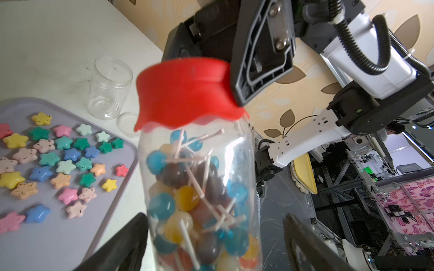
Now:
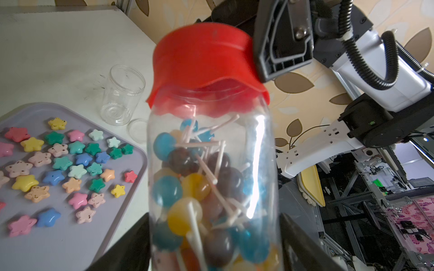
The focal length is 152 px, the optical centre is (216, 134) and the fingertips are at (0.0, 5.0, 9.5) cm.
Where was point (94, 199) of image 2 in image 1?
[84, 194]
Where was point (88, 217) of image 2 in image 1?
[79, 212]
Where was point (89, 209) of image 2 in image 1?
[80, 203]
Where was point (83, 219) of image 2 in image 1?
[74, 214]
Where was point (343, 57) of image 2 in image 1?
[334, 42]
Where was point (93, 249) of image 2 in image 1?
[86, 244]
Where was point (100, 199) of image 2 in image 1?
[91, 194]
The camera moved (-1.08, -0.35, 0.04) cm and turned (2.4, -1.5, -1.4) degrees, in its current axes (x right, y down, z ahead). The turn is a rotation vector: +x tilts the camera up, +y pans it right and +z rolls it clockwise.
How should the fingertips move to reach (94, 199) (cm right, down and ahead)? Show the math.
In image 1: (84, 194)
Lens distortion: small
Corrected for the turn = (84, 194) rotated by (-2.4, 1.5, 1.4) degrees = (87, 197)
Disparity in x = 87 − 94 = -7 px, too small to triangulate
Depth by eye ≈ 25.8 cm
Right of the camera ≈ -20.9 cm
Down from the camera ≈ 10.3 cm
Offset = (right, down, depth) − fingertips = (-20.9, 10.3, 25.8) − (0.0, 5.0, 9.5) = (-20.9, 5.3, 16.3) cm
Would closing now pinch that exact spot? no
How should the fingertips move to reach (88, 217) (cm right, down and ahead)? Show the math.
In image 1: (79, 212)
Lens distortion: small
Corrected for the turn = (79, 212) rotated by (-2.4, 1.5, 1.4) degrees = (81, 215)
Disparity in x = 81 − 88 = -7 px, too small to triangulate
Depth by eye ≈ 24.4 cm
Right of the camera ≈ -20.7 cm
Down from the camera ≈ 12.5 cm
Offset = (right, down, depth) − fingertips = (-20.7, 12.5, 24.4) − (0.0, 5.0, 9.5) = (-20.7, 7.5, 14.9) cm
Would closing now pinch that exact spot? no
